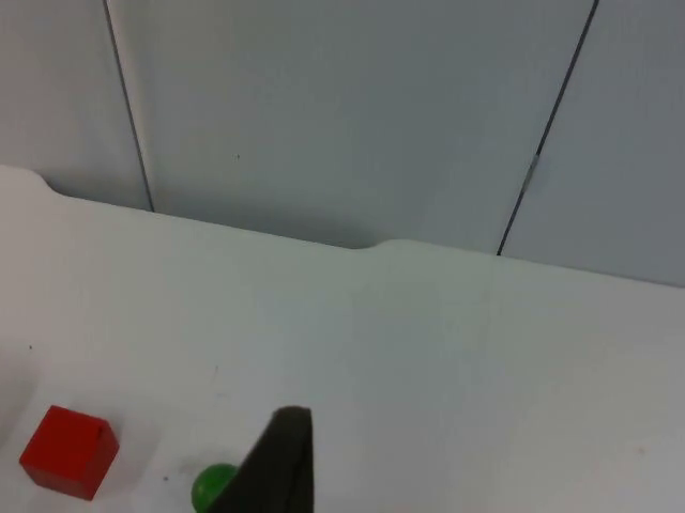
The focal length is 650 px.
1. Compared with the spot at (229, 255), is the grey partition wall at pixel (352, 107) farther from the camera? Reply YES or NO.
NO.
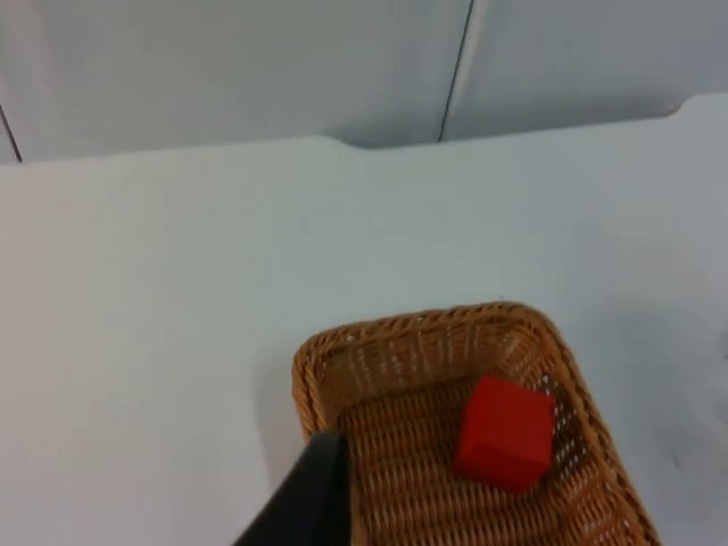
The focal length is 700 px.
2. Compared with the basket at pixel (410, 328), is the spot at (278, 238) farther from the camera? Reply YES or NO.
YES.
